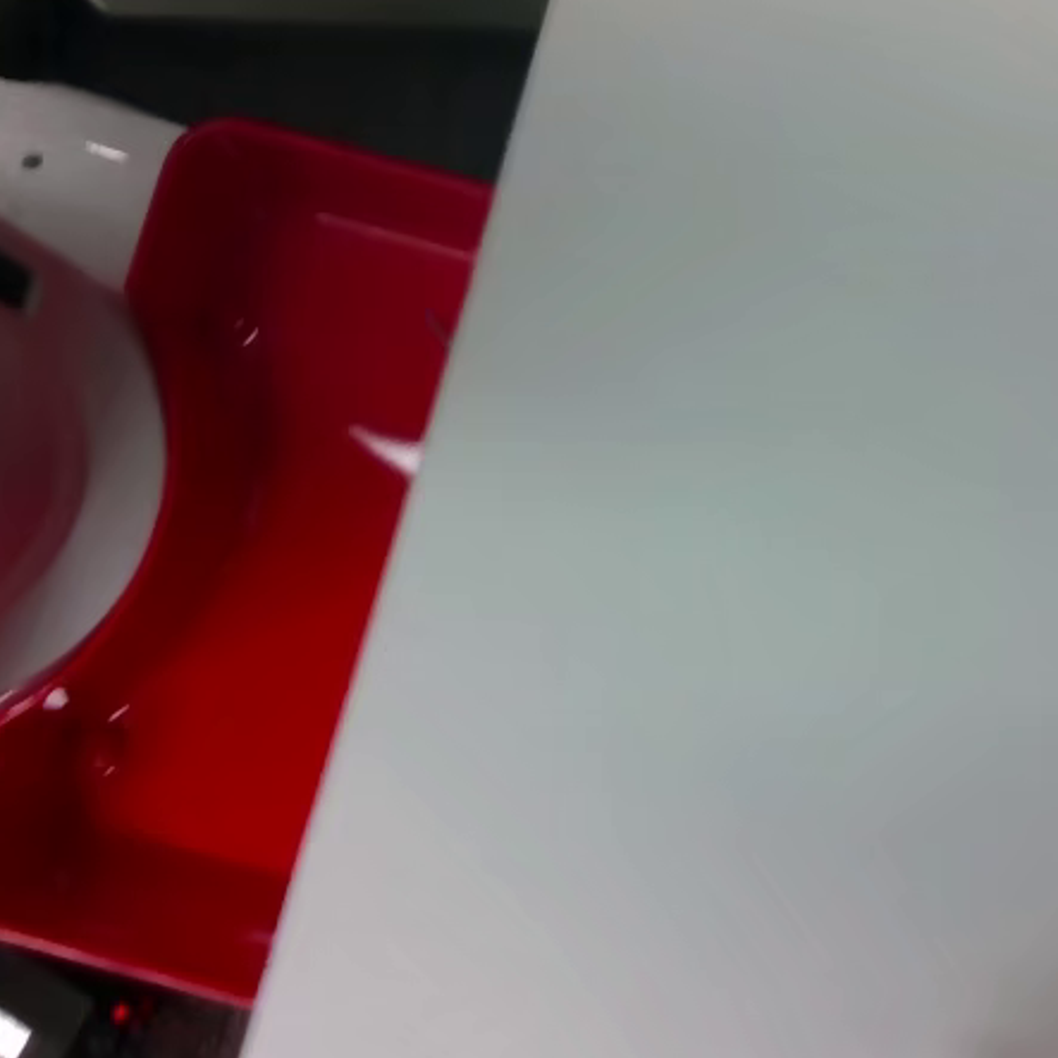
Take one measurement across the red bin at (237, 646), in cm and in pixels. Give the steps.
Real span ≈ 36.7 cm
Edges: (88, 966), (336, 148)
Span in pixels = √((336 - 88)² + (966 - 148)²) = 855 px
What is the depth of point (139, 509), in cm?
63.0
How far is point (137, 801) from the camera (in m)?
0.684
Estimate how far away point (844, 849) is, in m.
0.197
